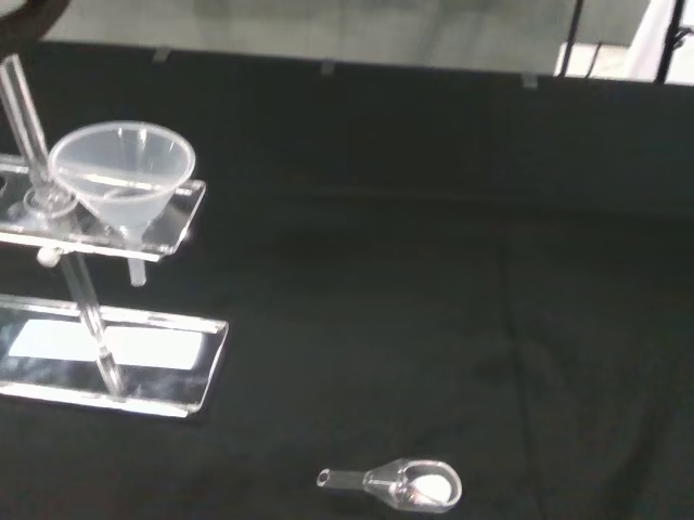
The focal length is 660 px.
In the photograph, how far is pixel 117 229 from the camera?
0.442 m

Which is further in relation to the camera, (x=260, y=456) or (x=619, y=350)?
(x=619, y=350)

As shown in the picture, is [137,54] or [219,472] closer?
[219,472]

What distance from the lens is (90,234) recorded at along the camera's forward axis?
1.446 ft

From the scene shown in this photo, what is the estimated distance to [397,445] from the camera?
0.533 meters

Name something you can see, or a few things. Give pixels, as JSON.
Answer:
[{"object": "transparent funnel stand", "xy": [103, 363]}]

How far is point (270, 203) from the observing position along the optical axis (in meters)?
0.748

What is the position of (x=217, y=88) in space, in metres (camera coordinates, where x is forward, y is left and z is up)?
(0.921, 0.183, 0.240)

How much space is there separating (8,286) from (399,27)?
2.900ft

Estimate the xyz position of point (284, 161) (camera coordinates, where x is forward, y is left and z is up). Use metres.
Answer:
(0.805, 0.079, 0.121)

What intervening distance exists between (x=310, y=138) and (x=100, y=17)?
2.094 ft

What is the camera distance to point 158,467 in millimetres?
510

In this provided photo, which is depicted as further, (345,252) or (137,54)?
(137,54)

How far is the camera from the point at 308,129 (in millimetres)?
857

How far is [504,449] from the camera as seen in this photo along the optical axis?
536 millimetres

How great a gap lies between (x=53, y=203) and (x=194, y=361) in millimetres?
192

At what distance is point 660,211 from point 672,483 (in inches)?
13.88

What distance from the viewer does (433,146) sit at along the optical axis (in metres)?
0.841
